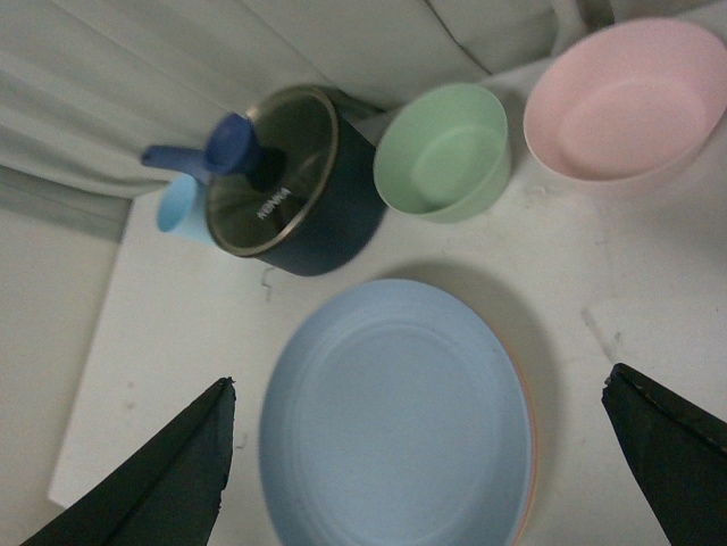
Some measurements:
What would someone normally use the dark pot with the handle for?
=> It is normally used for cooking food on a stove.
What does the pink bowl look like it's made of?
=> Plastic
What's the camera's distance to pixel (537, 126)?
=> The distance from the camera to pixel (537, 126) is 0.316 m.
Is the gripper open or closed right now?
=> The gripper is open.
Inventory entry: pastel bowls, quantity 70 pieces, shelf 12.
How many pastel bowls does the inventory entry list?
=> The entry lists 70 pieces.
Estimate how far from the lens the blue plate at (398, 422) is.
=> From the viewpoint of this photo, the blue plate at (398, 422) is 0.346 m away.
